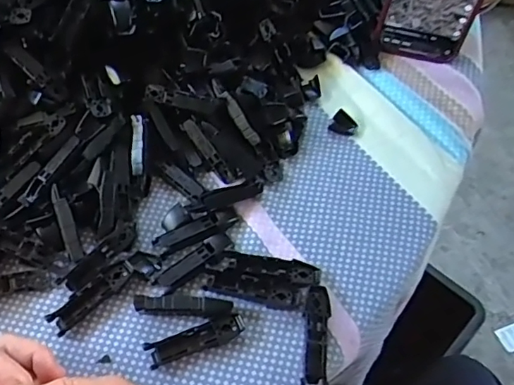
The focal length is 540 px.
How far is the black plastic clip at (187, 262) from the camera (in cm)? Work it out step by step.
Edge pixels: (160, 287), (229, 238)
Physical size ≈ 6.3 cm
Size in pixels = √((229 − 160)² + (287 − 238)²) = 85 px
Depth = focal length × physical size / size in pixels = 540 × 6.3 / 85 = 40.0 cm
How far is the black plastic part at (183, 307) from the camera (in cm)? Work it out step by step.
Edge pixels: (133, 302), (234, 309)
Physical size ≈ 7.1 cm
Size in pixels = √((234 − 133)² + (309 − 302)²) = 101 px
Depth = focal length × physical size / size in pixels = 540 × 7.1 / 101 = 38.0 cm
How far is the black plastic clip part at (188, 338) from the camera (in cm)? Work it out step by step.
Edge pixels: (150, 356), (243, 322)
Physical size ≈ 6.8 cm
Size in pixels = √((243 − 150)² + (356 − 322)²) = 99 px
Depth = focal length × physical size / size in pixels = 540 × 6.8 / 99 = 37.1 cm
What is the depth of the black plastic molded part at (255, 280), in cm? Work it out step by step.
Edge pixels: (209, 269), (317, 285)
Physical size ≈ 8.0 cm
Size in pixels = √((317 − 209)² + (285 − 269)²) = 109 px
Depth = focal length × physical size / size in pixels = 540 × 8.0 / 109 = 39.6 cm
